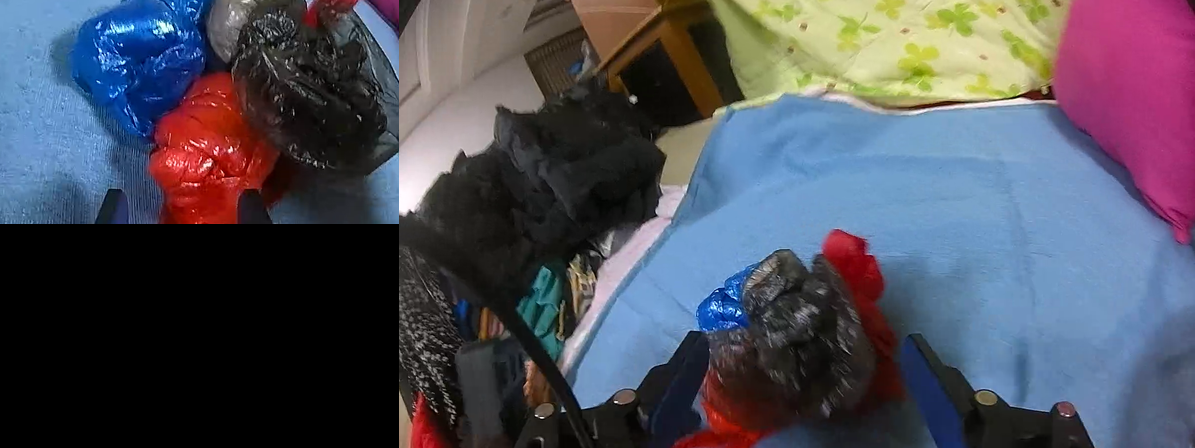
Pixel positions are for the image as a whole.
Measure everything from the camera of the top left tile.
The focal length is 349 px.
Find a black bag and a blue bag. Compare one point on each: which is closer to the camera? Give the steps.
Black bag: at (318, 94), depth ≈ 13.1 cm
Blue bag: at (141, 55), depth ≈ 15.6 cm
Comparison: 13.1 < 15.6
Closer to the camera: black bag
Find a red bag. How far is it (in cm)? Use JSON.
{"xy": [210, 169], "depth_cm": 13.0}
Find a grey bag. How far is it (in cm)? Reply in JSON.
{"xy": [250, 9], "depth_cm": 15.9}
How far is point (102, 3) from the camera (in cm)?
23.1
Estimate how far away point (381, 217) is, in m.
0.193
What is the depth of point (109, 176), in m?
0.155
